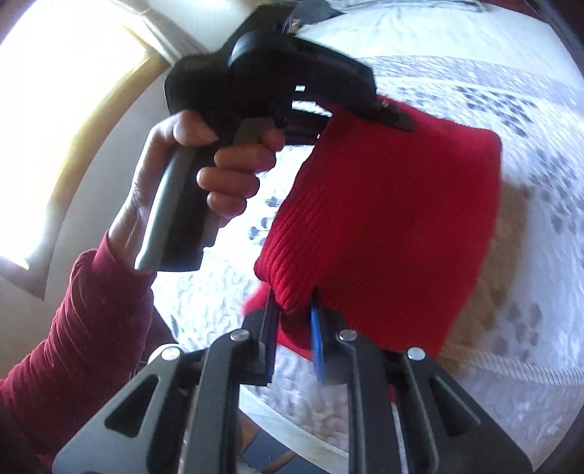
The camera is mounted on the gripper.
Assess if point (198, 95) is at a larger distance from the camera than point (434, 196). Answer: no
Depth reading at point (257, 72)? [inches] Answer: 3.7 inches
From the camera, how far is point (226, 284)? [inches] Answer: 13.0 inches
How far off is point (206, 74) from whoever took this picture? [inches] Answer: 3.5 inches
